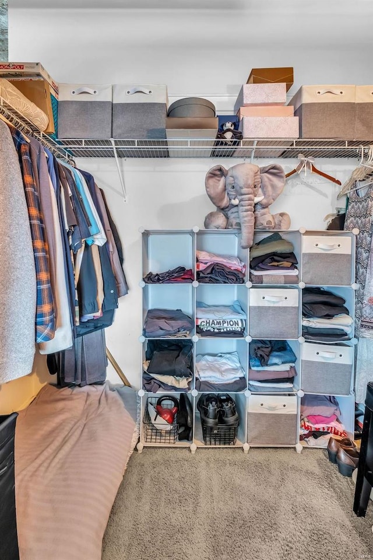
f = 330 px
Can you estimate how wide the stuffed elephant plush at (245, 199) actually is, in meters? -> roughly 0.458 meters
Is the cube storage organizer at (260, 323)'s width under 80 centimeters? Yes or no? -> no
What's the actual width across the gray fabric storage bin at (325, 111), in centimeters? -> roughly 36.1 centimeters
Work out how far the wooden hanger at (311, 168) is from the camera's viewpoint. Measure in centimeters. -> roughly 195.5 centimeters
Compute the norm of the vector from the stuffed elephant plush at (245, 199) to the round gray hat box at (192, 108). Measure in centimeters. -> roughly 56.8 centimeters
